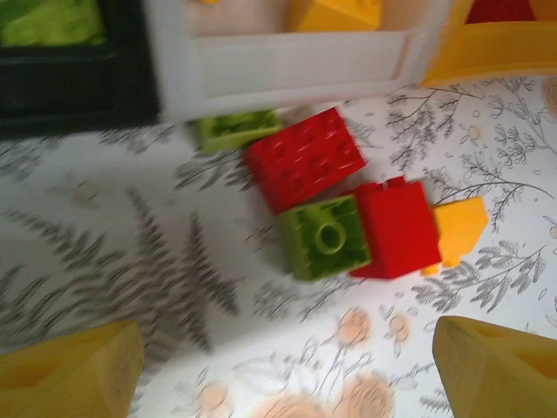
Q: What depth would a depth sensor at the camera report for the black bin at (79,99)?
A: 108 mm
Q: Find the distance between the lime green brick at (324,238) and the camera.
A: 151 mm
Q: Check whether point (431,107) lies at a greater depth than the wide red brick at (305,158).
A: yes
